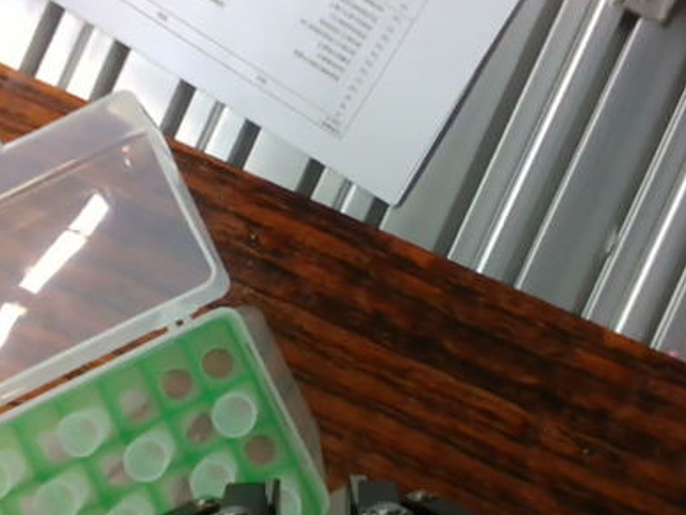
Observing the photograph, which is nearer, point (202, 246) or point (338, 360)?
point (202, 246)

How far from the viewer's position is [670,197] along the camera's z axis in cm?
43.4

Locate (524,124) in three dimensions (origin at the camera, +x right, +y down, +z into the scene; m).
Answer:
(0.097, -0.071, 0.432)

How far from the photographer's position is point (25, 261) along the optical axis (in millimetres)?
341

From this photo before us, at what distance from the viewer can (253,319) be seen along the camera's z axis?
39.5cm

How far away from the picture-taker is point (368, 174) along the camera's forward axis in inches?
16.82

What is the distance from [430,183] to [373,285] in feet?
0.206

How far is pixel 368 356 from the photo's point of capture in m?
0.427

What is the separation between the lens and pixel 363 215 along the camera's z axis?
1.408 ft

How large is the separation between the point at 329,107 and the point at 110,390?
0.678 ft

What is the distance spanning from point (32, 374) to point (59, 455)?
3.5 cm

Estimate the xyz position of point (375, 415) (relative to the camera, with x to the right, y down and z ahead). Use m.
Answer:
(0.017, 0.084, 0.426)

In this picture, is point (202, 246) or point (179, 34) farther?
point (179, 34)

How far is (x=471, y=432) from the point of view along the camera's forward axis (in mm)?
427

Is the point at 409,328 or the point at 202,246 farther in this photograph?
the point at 409,328

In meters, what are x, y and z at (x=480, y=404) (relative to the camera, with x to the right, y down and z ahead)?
(0.073, 0.078, 0.427)

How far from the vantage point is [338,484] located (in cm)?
42.5

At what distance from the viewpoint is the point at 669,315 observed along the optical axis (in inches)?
17.04

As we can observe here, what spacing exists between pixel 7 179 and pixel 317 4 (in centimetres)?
18.9

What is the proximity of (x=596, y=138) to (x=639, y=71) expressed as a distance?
0.042 m

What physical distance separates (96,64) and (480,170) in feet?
0.698
